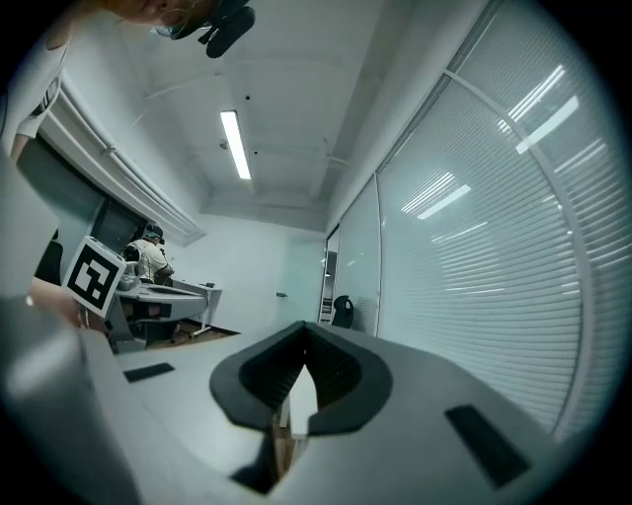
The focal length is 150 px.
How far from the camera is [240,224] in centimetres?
325.5

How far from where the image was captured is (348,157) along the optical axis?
2.479 meters

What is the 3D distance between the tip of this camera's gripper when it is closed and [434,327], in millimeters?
827

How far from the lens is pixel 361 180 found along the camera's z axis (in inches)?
69.21

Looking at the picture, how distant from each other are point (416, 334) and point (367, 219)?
1179 mm

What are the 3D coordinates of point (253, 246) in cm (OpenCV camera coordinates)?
(-126.0, -12.8, 316.0)

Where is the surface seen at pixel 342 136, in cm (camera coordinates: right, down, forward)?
(52.9, -194.0, 211.6)

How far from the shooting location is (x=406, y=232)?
0.918 metres

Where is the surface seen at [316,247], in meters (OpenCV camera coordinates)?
(0.132, -0.110, 3.381)

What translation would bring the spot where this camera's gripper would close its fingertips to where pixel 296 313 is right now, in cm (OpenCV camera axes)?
(-27.6, 119.9, 280.4)

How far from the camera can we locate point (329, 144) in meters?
2.183

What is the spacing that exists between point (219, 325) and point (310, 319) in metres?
1.903

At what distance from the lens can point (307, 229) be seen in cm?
347.2

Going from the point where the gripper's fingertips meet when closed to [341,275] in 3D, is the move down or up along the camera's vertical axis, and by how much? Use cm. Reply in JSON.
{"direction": "down", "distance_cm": 28.3}

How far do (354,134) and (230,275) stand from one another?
3.537 meters

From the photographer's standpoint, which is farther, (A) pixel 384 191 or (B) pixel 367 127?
(B) pixel 367 127

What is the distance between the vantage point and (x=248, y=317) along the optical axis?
9.051 ft

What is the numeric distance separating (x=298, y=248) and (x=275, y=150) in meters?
2.047

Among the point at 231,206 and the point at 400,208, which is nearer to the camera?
the point at 400,208

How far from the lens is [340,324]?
1.364 m

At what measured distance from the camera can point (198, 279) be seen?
278.0 centimetres

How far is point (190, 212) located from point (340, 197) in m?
3.365

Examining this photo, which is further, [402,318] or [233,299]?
[233,299]

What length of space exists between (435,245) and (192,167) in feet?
13.743

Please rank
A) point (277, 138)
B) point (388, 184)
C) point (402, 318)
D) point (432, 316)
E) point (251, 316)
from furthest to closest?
point (251, 316), point (277, 138), point (388, 184), point (402, 318), point (432, 316)

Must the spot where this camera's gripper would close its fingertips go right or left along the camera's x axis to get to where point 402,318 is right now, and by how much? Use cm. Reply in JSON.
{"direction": "right", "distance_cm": 57.6}

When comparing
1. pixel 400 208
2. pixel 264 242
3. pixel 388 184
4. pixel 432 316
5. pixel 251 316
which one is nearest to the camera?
pixel 432 316
